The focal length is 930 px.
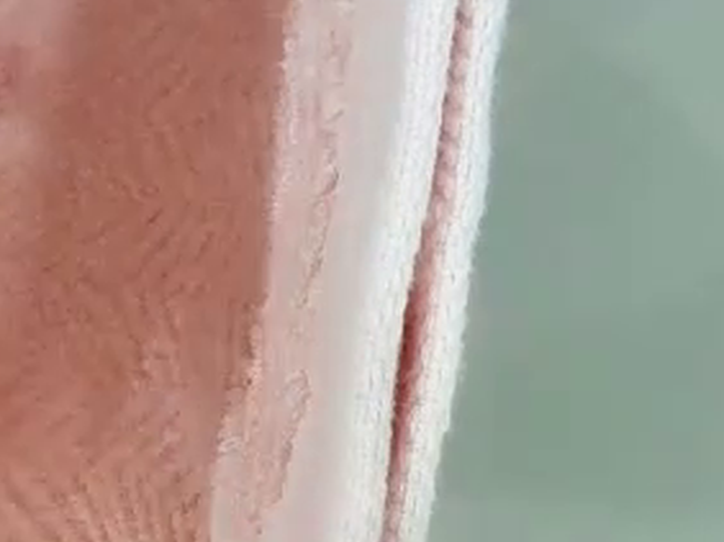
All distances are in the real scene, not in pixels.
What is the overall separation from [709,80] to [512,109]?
116 millimetres

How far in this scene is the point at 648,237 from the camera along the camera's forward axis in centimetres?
49.6

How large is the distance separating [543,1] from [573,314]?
0.171 m

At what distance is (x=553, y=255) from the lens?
0.496 meters

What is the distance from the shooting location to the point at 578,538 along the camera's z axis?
498 millimetres

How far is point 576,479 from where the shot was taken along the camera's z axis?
0.498m

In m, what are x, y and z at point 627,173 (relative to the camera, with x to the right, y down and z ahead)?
(0.144, -0.055, 0.495)

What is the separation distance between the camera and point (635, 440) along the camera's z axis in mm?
497

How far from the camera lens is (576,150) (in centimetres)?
49.4

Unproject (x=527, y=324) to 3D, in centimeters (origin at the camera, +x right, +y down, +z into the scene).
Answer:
(8.9, 2.8, 49.6)

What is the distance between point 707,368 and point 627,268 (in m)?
0.073

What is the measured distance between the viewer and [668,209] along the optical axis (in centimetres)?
49.5

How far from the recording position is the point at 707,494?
498 mm

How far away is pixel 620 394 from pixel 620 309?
0.152 feet

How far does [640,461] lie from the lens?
1.632 ft

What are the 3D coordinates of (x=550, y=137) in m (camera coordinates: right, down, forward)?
(0.102, -0.073, 0.494)
